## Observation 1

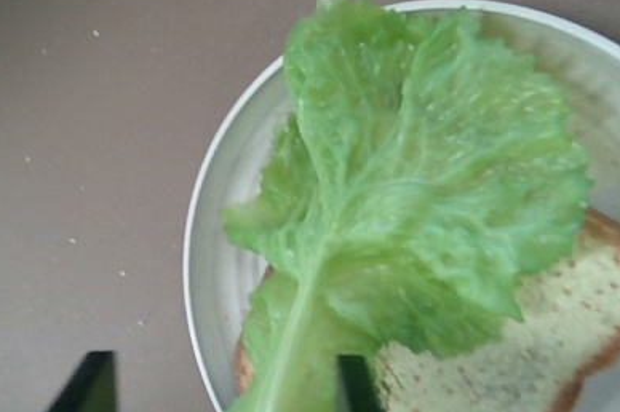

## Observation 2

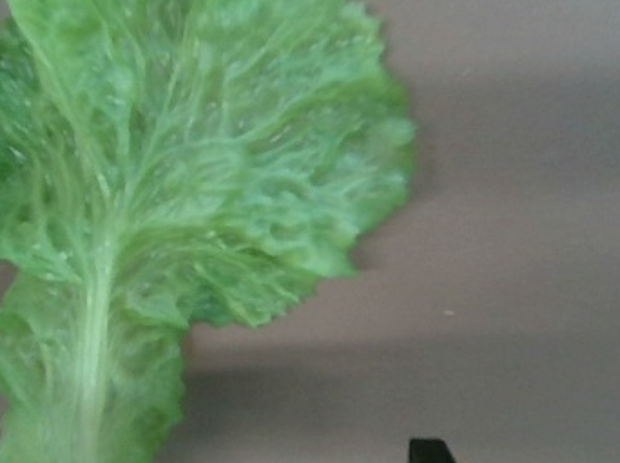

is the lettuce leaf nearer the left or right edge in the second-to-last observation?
right
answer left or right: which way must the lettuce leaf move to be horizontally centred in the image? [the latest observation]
right
